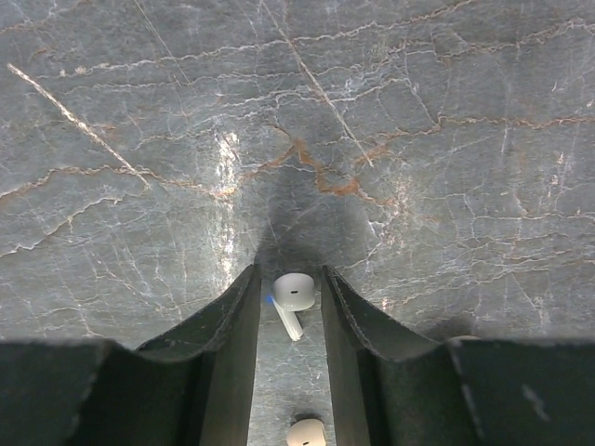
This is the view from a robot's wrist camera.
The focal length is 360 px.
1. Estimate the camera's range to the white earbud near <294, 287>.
148mm
